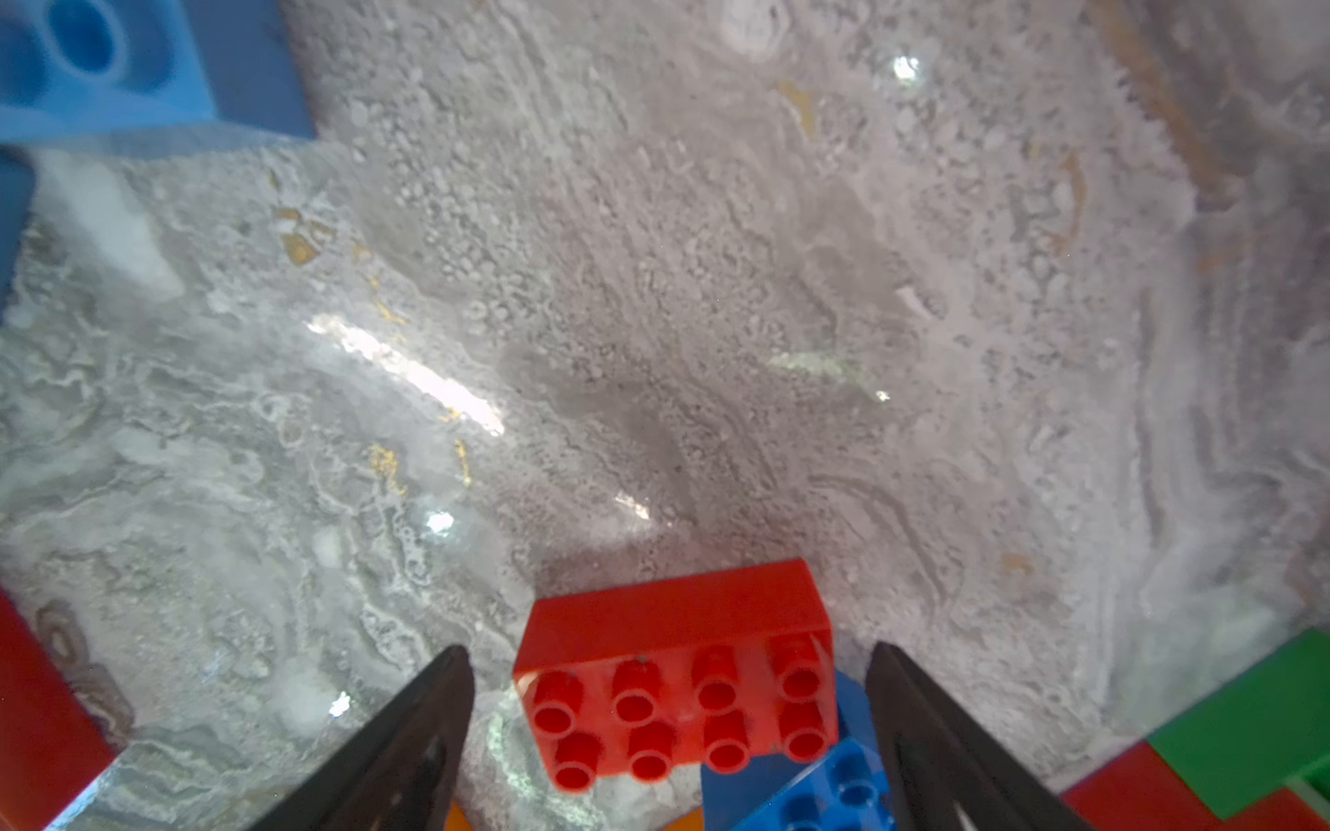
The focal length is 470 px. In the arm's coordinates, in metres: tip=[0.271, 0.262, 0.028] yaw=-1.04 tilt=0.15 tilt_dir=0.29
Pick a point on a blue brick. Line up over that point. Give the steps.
Blue brick: pixel (145, 79)
Spot straight below the gripper: (668, 672)
Error right in the image ≈ -0.064 m
Error up in the image ≈ 0.096 m
Image right, in the arm's axes = (cos(yaw), sin(yaw)) = (cos(-1.04), sin(-1.04)) = (0.506, -0.862)
Image up, in the arm's axes = (-sin(yaw), cos(yaw)) = (0.862, 0.506)
Move = error right × image right + error up × image up = -0.064 × (0.506, -0.862) + 0.096 × (0.862, 0.506) = (0.050, 0.104) m
Goal = tip + move = (0.271, 0.262) + (0.050, 0.104) = (0.321, 0.366) m
Length of the move = √(0.050² + 0.104²) = 0.115 m
Already lined up (within 0.02 m)? 0.115 ≥ 0.02, so no
